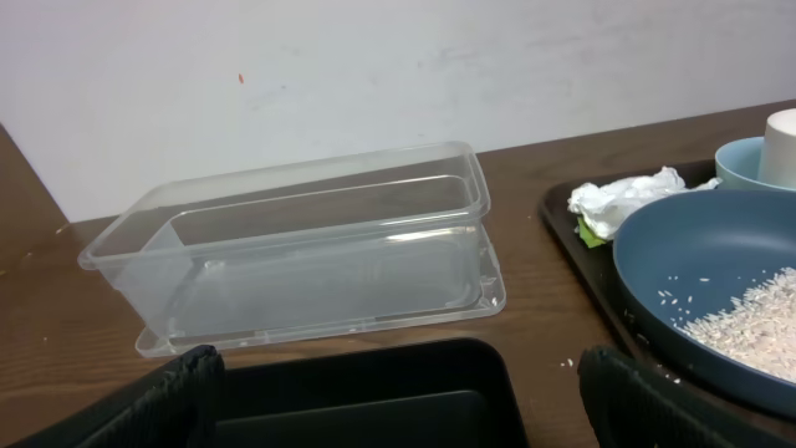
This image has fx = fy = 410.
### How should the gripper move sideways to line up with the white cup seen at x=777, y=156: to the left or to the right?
right

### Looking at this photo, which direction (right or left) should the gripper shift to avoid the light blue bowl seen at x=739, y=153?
left

